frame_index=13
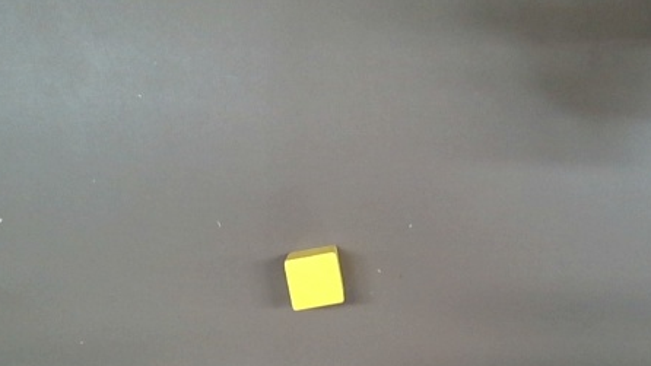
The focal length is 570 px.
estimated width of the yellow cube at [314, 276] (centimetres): 5.3
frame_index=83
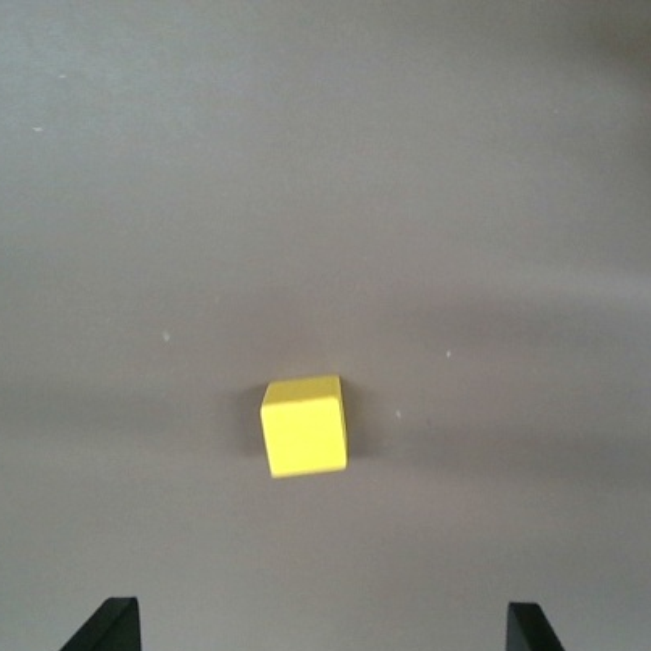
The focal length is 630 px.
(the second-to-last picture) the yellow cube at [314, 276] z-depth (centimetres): 53.0
